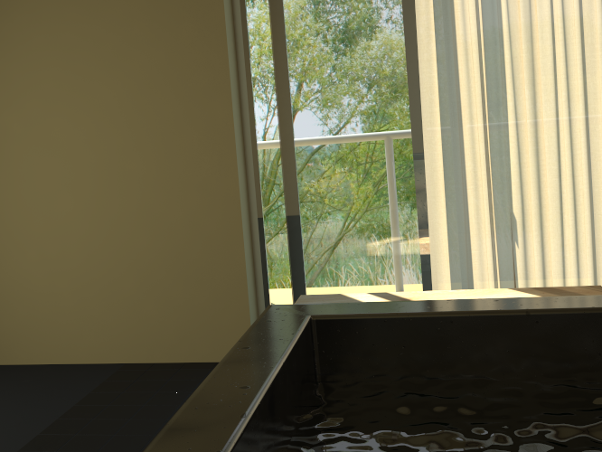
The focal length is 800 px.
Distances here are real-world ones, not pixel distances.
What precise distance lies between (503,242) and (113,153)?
1.81 m

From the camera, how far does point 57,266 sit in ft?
12.7

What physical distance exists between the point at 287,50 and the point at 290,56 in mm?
32

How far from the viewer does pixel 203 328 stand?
12.4ft

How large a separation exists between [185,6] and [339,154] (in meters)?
0.98

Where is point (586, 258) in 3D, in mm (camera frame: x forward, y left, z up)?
(3425, -1174, -132)

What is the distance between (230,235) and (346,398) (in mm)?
2427

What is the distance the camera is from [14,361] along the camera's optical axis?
3.97 m

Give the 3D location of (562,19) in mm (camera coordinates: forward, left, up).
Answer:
(3316, -1070, 847)

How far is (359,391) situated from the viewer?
134cm

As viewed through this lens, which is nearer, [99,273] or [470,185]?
[470,185]

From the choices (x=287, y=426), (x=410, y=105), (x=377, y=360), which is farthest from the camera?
(x=410, y=105)

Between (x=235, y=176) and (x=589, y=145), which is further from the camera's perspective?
(x=235, y=176)

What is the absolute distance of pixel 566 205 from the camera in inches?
134

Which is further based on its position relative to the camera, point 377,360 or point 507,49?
point 507,49

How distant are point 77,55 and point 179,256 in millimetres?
1072

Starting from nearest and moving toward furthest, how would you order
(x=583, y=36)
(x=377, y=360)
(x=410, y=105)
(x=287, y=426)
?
(x=287, y=426), (x=377, y=360), (x=583, y=36), (x=410, y=105)

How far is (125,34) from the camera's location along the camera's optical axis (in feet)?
12.0

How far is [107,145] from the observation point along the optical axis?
3.74 metres

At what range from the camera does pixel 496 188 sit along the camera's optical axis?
345 cm

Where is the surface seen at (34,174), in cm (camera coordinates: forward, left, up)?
(383, 130, 25)

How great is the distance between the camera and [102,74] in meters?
3.70

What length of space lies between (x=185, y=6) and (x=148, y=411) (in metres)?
1.78
